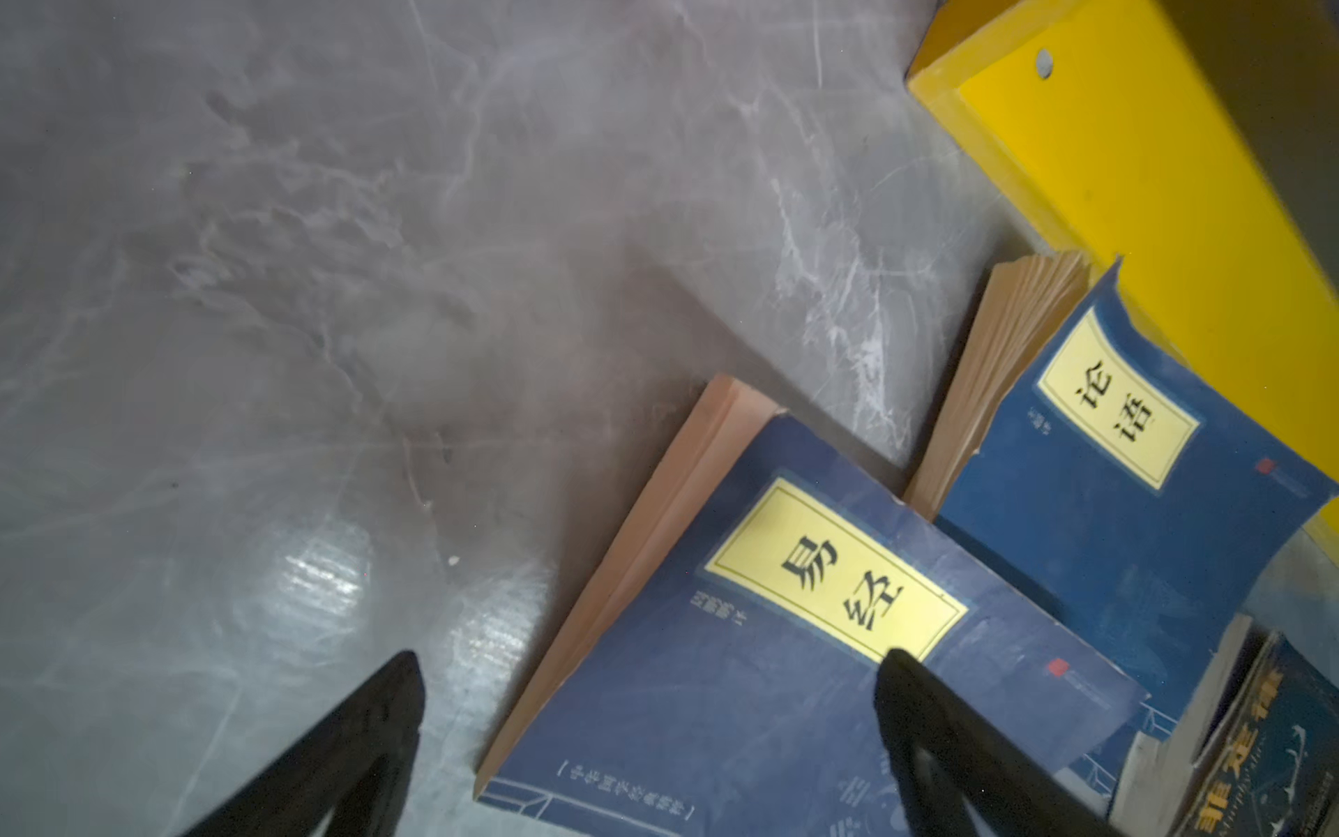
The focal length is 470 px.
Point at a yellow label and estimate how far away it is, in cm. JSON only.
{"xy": [792, 553], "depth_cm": 13.4}
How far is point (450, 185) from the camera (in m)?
0.125
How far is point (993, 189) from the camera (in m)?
0.189
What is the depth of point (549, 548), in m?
0.140
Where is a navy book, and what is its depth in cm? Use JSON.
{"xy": [708, 727], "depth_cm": 14.5}
